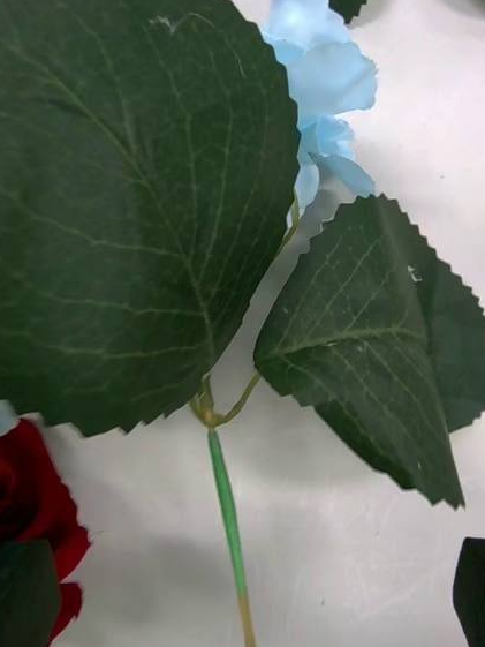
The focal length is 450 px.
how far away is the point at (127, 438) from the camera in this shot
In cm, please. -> Maybe 16.4 centimeters.
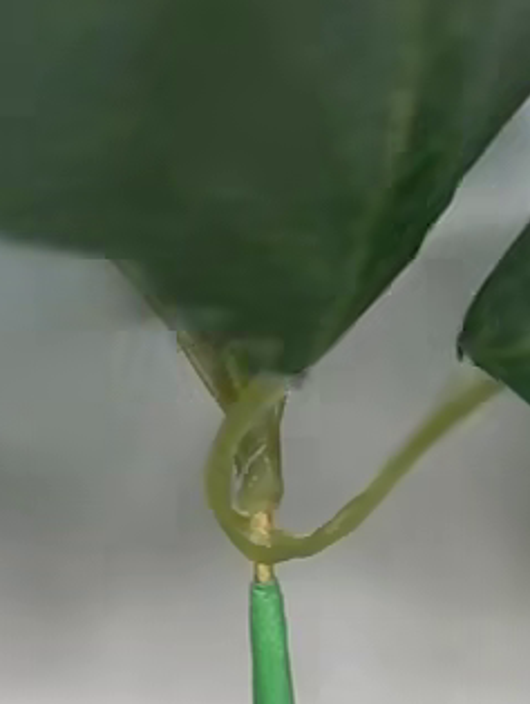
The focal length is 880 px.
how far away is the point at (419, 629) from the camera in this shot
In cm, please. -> Maybe 12.9 centimeters.
